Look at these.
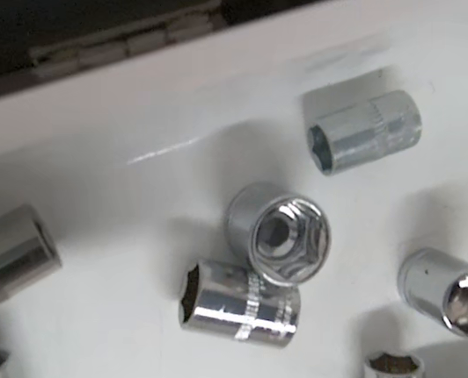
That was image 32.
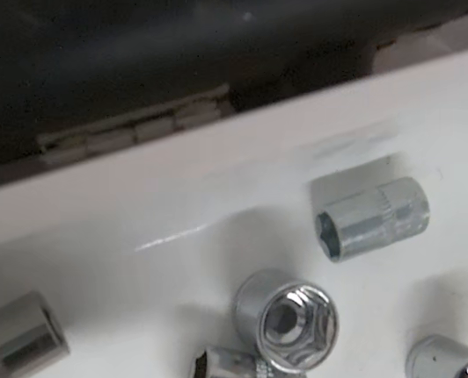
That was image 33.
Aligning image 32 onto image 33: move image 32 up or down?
down
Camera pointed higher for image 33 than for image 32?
yes
